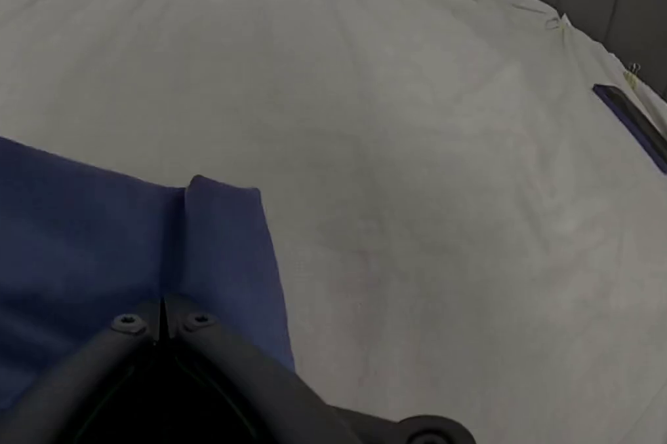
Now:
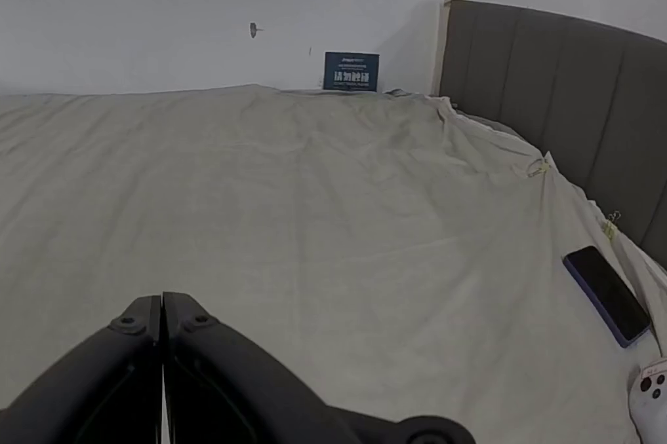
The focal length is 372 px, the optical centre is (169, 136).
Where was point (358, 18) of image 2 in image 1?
out of view
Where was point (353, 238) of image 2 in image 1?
[392, 25]
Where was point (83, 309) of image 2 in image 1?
[121, 54]
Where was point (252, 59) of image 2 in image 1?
out of view
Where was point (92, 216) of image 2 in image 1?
[120, 2]
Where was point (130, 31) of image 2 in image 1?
out of view
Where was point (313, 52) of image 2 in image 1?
out of view
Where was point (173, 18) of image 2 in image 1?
out of view
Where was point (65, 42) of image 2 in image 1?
out of view
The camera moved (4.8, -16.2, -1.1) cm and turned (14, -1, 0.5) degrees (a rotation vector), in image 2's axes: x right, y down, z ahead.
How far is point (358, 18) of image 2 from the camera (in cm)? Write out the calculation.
In image 1: out of view, so can't triangulate
Depth ≈ 97.9 cm
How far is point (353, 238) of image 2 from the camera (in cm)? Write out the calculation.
In image 1: (392, 25)
Lens distortion: too large to triangulate
Depth ≈ 40.4 cm
